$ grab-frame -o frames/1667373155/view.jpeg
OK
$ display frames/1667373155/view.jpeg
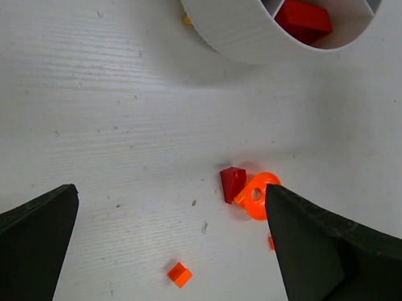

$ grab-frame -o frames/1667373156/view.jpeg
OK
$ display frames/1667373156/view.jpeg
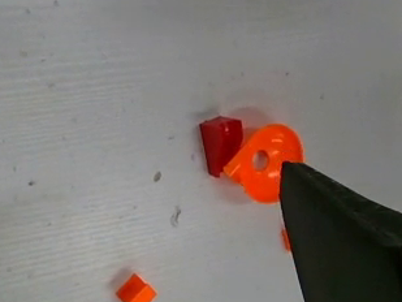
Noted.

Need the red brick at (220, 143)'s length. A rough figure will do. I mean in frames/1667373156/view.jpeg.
3 centimeters

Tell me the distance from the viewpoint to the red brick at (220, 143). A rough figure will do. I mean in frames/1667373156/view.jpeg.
28 centimeters

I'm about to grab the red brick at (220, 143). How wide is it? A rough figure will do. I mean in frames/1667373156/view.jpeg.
2 centimeters

